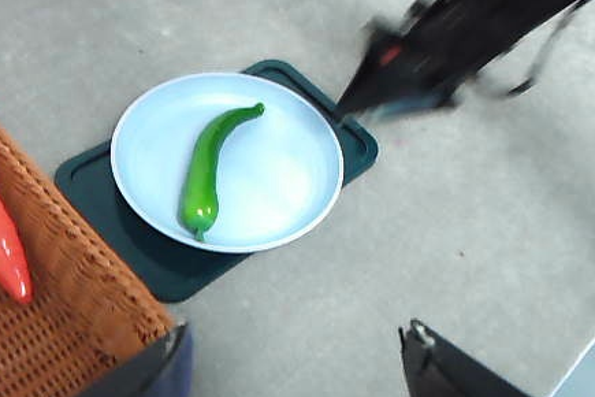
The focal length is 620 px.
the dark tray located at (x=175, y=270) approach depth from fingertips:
0.333 m
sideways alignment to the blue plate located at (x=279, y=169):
left 0.019 m
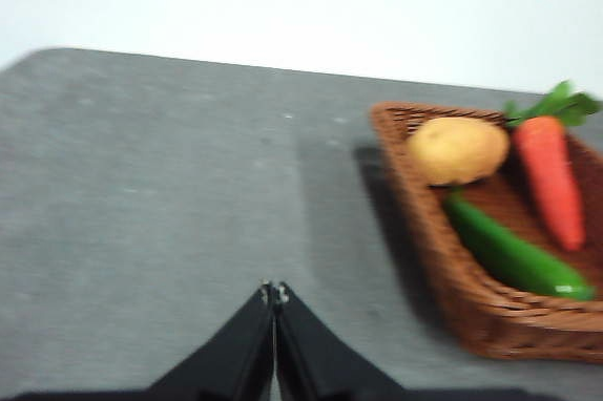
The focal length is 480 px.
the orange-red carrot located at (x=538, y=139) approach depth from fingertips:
0.295 m
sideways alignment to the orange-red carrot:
right 0.229 m
